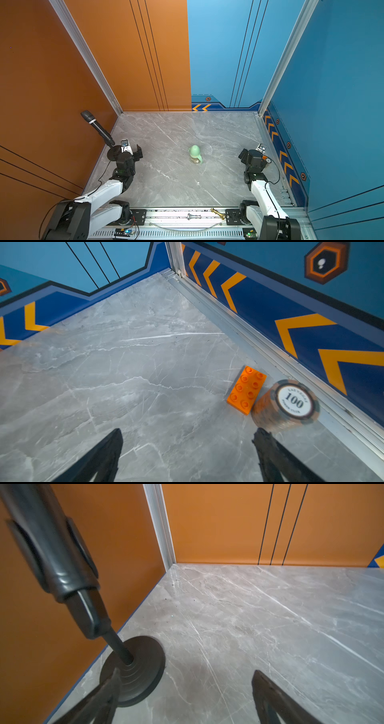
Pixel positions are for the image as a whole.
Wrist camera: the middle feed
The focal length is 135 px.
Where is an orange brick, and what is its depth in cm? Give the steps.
Position in the image: (246, 389)
Opposite edges: (237, 408), (255, 370)
Size in the image = √((255 − 237)² + (408 − 370)²) = 42 px
Actual size ≈ 6.5 cm
Distance from the camera = focal length × actual size ÷ size in the image = 135 × 6.5 ÷ 42 = 20.9 cm
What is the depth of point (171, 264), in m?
0.487
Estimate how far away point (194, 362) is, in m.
0.249
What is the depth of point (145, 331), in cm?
31.5
